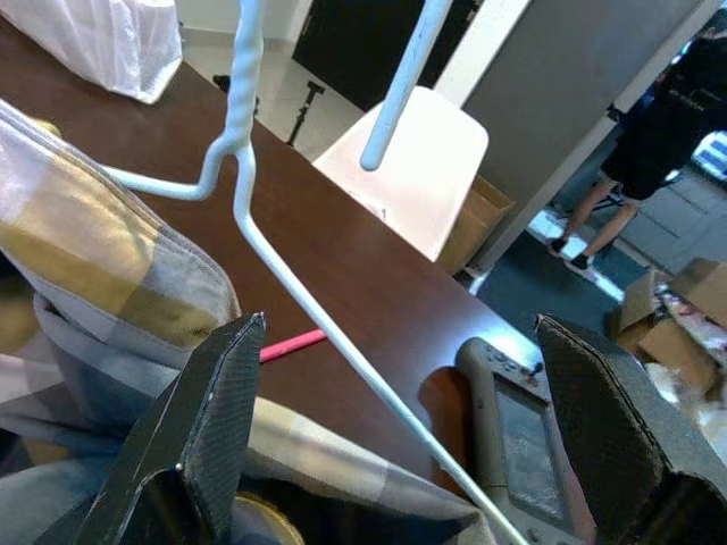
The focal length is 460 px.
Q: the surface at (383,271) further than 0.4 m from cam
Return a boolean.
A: True
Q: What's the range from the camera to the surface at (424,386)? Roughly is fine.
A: Approximately 43 cm.
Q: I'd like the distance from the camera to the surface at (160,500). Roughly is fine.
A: Approximately 7 cm.
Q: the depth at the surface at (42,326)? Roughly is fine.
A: Approximately 17 cm.
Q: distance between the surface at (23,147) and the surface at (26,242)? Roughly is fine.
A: Approximately 3 cm.
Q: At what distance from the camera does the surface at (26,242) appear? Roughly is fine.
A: Approximately 13 cm.
